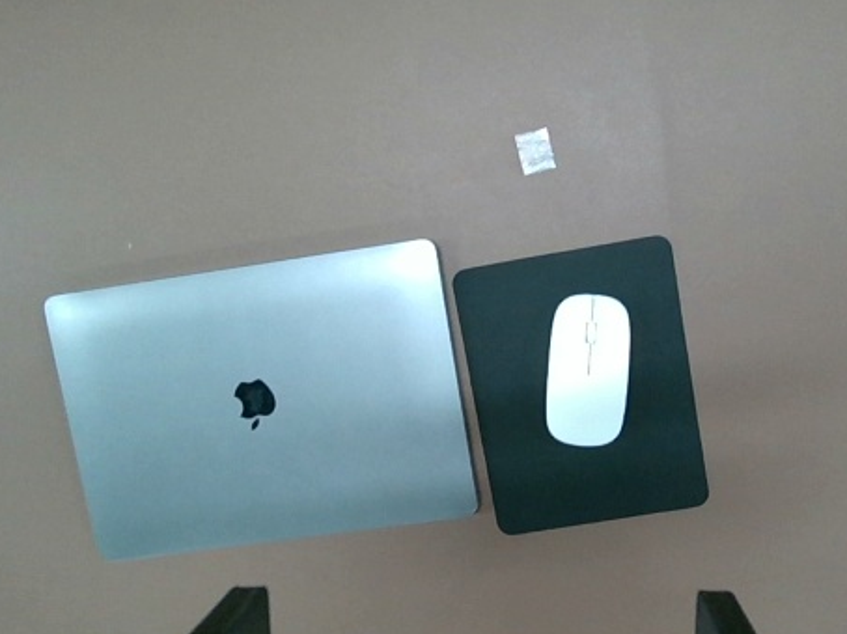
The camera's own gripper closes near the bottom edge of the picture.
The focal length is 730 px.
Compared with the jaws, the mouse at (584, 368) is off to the right.
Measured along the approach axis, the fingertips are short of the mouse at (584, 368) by 0.375 metres.
